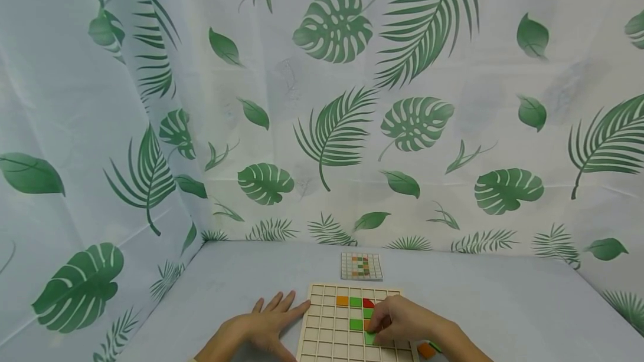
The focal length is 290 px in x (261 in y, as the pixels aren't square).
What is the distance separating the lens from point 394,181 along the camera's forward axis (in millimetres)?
695

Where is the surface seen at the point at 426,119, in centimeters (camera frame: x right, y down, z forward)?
(22.1, -14.3, 60.7)

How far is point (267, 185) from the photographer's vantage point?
0.74 metres

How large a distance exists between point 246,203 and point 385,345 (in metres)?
0.49

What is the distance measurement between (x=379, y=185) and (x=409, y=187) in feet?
0.24

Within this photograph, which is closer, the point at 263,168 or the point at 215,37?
the point at 215,37

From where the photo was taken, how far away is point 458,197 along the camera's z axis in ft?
2.30

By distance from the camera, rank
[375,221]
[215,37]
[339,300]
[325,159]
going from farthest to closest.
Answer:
1. [375,221]
2. [325,159]
3. [339,300]
4. [215,37]

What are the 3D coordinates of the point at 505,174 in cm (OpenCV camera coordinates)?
(42.0, -1.5, 66.0)

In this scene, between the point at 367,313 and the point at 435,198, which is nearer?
the point at 367,313

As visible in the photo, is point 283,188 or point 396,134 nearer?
point 396,134

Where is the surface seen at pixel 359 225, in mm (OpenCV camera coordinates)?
(104, 139, 797)

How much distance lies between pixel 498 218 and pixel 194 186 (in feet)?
2.48

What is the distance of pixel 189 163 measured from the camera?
0.65 meters

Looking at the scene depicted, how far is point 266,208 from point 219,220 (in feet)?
0.48

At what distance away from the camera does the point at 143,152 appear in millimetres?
462

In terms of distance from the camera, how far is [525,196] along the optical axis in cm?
67.6

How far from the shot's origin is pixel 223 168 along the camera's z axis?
71.4cm

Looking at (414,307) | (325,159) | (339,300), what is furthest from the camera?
(325,159)

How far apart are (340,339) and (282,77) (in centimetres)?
60.7

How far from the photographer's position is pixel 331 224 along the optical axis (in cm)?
81.7

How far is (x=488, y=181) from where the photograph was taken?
0.68 metres

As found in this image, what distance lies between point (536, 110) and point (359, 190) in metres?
0.41
